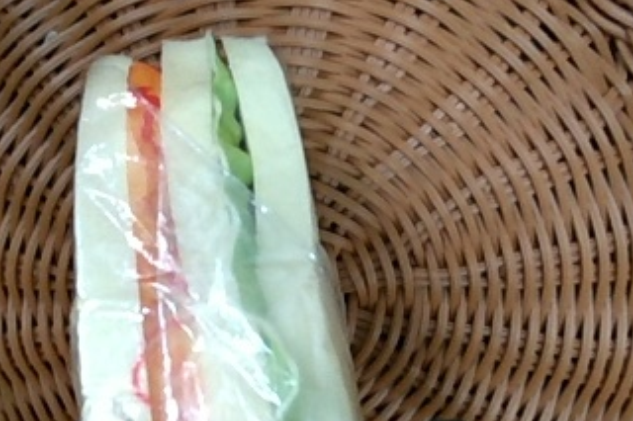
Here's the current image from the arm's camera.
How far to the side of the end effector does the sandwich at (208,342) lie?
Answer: 0.4 cm right
